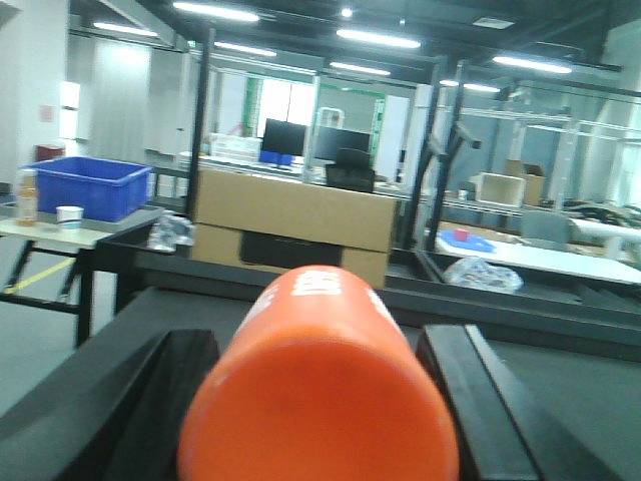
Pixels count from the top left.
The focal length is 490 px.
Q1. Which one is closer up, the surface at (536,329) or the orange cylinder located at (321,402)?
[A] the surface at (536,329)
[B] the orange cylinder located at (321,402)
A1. [B] the orange cylinder located at (321,402)

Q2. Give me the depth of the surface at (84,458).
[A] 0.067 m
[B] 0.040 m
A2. [A] 0.067 m

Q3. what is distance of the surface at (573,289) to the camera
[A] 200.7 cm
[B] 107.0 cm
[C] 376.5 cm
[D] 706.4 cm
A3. [A] 200.7 cm

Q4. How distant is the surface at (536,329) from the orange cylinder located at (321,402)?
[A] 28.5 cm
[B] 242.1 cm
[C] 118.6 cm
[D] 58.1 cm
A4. [C] 118.6 cm

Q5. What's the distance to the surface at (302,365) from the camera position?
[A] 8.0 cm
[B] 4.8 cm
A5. [A] 8.0 cm

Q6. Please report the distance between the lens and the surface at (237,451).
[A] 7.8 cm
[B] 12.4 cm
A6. [A] 7.8 cm

